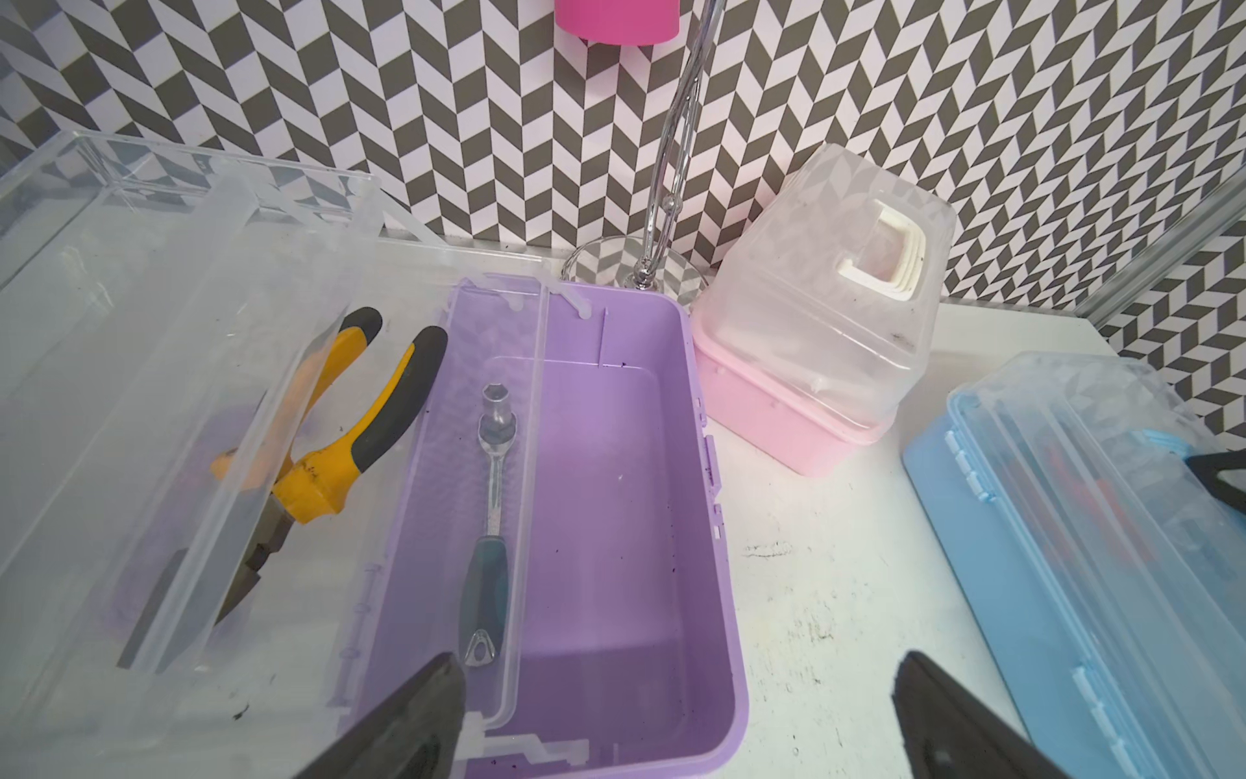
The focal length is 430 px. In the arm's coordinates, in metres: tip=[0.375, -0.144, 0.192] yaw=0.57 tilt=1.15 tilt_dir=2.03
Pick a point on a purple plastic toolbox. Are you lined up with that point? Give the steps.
Purple plastic toolbox: pixel (629, 696)
Where the gripper would land if lowered vertically: (570, 725)
Gap right in the picture ≈ 0.032 m
Gap up in the picture ≈ 0.013 m
Picture right, in the arm's axes = (cos(yaw), sin(yaw)) = (cos(0.57), sin(0.57)) = (0.842, 0.540)
Picture up, in the arm's axes = (-sin(yaw), cos(yaw)) = (-0.540, 0.842)
Move = gap right × picture right + gap up × picture up = 0.032 × (0.842, 0.540) + 0.013 × (-0.540, 0.842) = (0.020, 0.028) m
New position = tip + move = (0.375, -0.144) + (0.020, 0.028) = (0.395, -0.116) m
Length of the move = √(0.020² + 0.028²) = 0.034 m
Lined up (within 0.02 m)? 0.034 ≥ 0.02, so no
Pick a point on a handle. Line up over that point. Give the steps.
Handle: pixel (313, 488)
Where the gripper would land if lowered vertically: (570, 725)
Gap right in the picture ≈ -0.119 m
Gap up in the picture ≈ 0.066 m
Picture right, in the arm's axes = (cos(yaw), sin(yaw)) = (cos(0.57), sin(0.57)) = (0.842, 0.540)
Picture up, in the arm's axes = (-sin(yaw), cos(yaw)) = (-0.540, 0.842)
Move = gap right × picture right + gap up × picture up = -0.119 × (0.842, 0.540) + 0.066 × (-0.540, 0.842) = (-0.136, -0.009) m
New position = tip + move = (0.375, -0.144) + (-0.136, -0.009) = (0.239, -0.153) m
Length of the move = √((-0.136)² + (-0.009)²) = 0.136 m
Lined up to begin with (within 0.02 m)? 0.136 ≥ 0.02, so no
